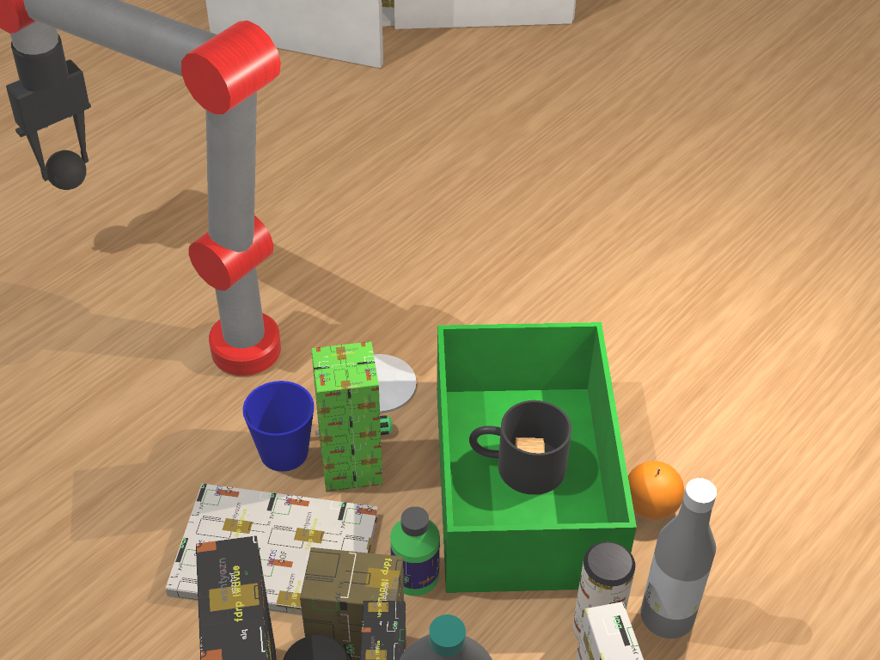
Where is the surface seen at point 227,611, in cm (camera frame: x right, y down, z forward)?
(-19.4, 25.7, 114.9)

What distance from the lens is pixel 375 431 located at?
143.8 cm

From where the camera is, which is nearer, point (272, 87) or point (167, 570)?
point (167, 570)

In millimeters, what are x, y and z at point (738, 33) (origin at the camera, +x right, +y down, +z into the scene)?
(518, -515, 2185)

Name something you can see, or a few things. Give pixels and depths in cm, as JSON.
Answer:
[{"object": "cup", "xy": [280, 416], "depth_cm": 154.3}, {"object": "can", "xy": [603, 579], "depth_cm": 127.1}]

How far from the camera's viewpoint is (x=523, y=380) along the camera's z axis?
1600mm

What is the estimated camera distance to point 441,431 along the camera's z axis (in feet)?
4.81

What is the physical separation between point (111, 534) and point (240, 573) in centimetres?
34.3

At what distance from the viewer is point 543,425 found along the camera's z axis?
5.018 ft

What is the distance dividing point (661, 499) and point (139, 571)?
1.962 feet

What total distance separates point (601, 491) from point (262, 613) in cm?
50.7

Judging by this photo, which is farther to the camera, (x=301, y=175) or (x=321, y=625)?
(x=301, y=175)

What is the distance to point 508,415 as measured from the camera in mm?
1493

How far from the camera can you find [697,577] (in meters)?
1.29

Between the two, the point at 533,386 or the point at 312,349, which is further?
the point at 533,386

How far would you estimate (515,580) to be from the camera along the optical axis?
4.586ft

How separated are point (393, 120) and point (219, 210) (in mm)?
624

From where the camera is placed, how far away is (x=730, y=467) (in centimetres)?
153.7
